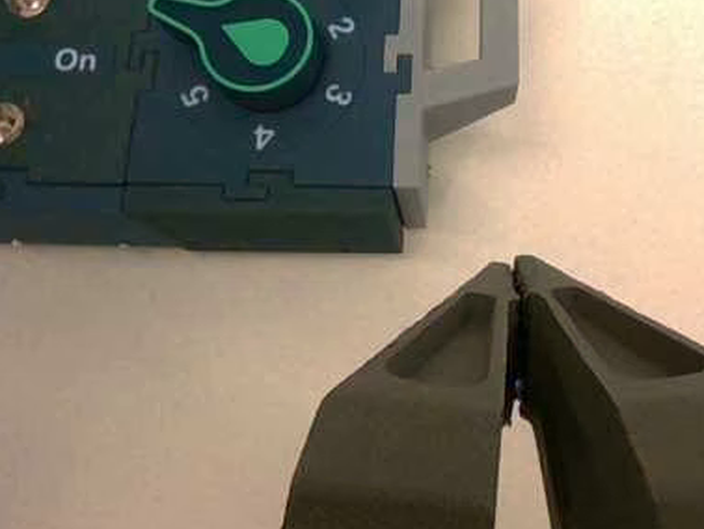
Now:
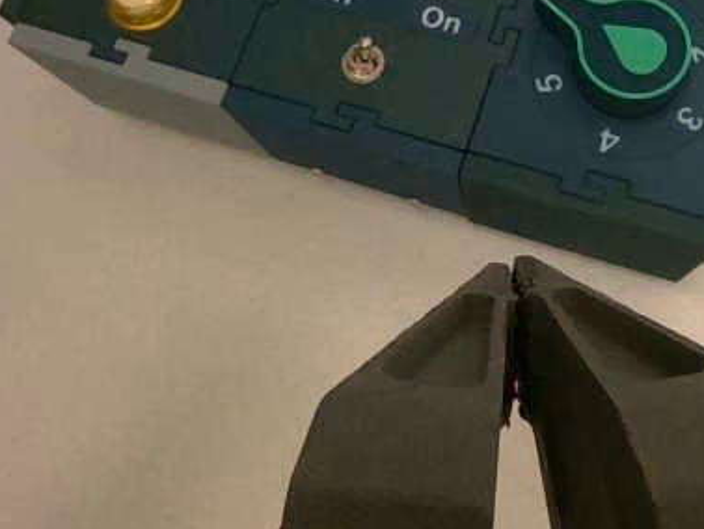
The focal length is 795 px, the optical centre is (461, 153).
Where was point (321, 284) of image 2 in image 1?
[54, 356]
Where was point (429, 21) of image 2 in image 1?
[63, 64]
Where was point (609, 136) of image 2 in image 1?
[264, 132]
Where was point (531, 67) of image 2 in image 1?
[175, 85]
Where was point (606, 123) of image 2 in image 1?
[259, 120]
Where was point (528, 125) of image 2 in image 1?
[181, 143]
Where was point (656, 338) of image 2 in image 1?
on the gripper
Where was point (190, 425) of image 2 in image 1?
out of view
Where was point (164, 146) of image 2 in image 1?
out of view
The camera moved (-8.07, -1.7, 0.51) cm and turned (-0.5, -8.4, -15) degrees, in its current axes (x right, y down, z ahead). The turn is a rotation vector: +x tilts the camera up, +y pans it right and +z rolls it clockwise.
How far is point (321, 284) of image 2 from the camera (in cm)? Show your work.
Same point in image 1: (54, 356)
Lens distortion: small
Without the rotation = (54, 356) rotated by (0.5, 8.4, 15) degrees = (157, 246)
Shift in x = 157 − 321 = -164 px
Pixels from centre = 157 − 461 = -304 px
Depth = (focal length × move right − pixels from centre × move ahead) ÷ shift = (795 × (-8.07) − (-304) × 0.51) ÷ (-164) = (-6415.65 − (-155.04)) ÷ (-164) = -6260.61 ÷ (-164) = 38.2 cm
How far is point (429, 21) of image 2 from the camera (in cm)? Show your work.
Same point in image 1: (63, 64)
Lens distortion: small
Without the rotation = (63, 64) rotated by (0.5, 8.4, 15) degrees = (233, -18)
Shift in x = 233 − 429 = -196 px
Pixels from centre = 233 − 461 = -228 px
Depth = (focal length × move right − pixels from centre × move ahead) ÷ shift = (795 × (-8.07) − (-228) × 0.51) ÷ (-196) = (-6415.65 − (-116.28)) ÷ (-196) = -6299.37 ÷ (-196) = 32.1 cm
